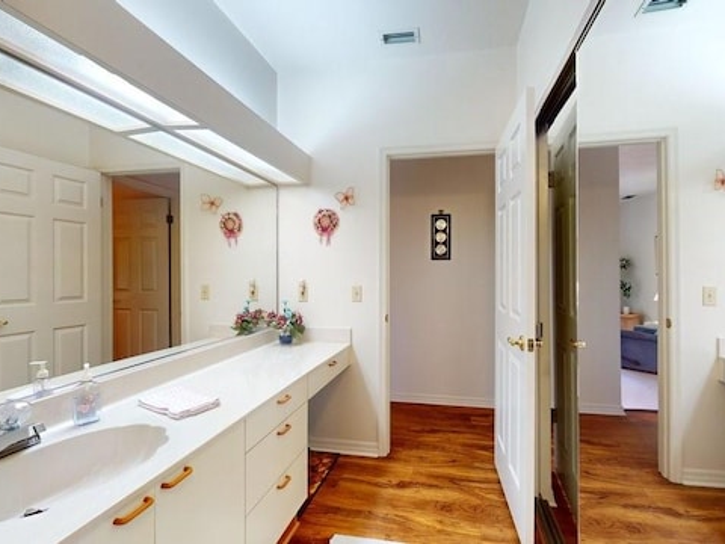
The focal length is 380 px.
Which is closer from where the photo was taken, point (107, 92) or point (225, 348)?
point (107, 92)

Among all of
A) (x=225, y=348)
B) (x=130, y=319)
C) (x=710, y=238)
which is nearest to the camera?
(x=710, y=238)

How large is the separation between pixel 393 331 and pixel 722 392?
3.18 m

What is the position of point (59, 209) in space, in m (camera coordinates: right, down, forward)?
(-1.09, -0.23, 1.44)

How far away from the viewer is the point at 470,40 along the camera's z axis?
7.57 ft

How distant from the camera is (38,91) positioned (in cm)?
125

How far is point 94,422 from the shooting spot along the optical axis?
1336 mm

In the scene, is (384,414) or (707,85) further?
(384,414)

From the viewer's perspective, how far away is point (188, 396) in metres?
1.49

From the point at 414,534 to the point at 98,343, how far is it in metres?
1.63

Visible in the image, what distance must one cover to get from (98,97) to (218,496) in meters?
1.38

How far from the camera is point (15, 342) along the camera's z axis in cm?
133

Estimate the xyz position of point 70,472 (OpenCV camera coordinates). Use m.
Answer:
(-0.86, 0.59, 1.18)

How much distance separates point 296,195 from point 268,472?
5.84ft

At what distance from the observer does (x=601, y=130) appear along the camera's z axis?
1.04 m

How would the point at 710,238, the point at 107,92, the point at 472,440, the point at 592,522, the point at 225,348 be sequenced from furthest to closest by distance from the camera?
1. the point at 472,440
2. the point at 225,348
3. the point at 107,92
4. the point at 592,522
5. the point at 710,238

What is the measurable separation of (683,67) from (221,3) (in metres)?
2.28

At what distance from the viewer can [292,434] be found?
1756mm

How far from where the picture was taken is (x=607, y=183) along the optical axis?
102cm

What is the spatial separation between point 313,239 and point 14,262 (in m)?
1.60

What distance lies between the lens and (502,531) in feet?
5.82

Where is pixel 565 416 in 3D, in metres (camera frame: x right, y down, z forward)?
(1.00, 0.71, 1.78)
